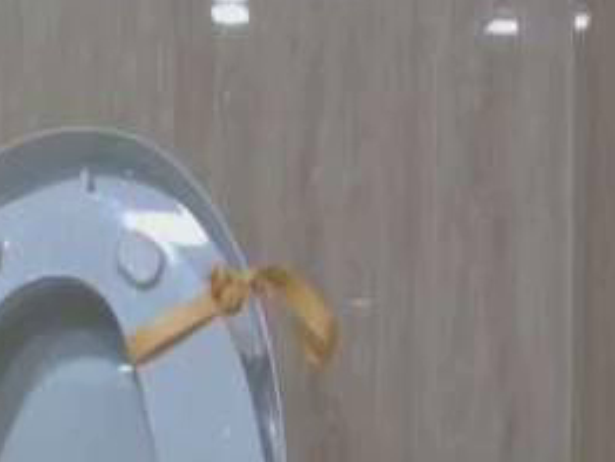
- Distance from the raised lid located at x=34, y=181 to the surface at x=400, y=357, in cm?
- It comes to 40.9 cm.
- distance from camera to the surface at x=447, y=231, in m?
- Its depth is about 0.869 m.
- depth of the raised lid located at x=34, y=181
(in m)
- It's roughly 0.666 m from the lens.
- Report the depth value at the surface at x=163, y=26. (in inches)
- It's 35.8 in away.
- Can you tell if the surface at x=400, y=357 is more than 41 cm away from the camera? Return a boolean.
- True
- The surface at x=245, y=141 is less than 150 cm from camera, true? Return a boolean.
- True
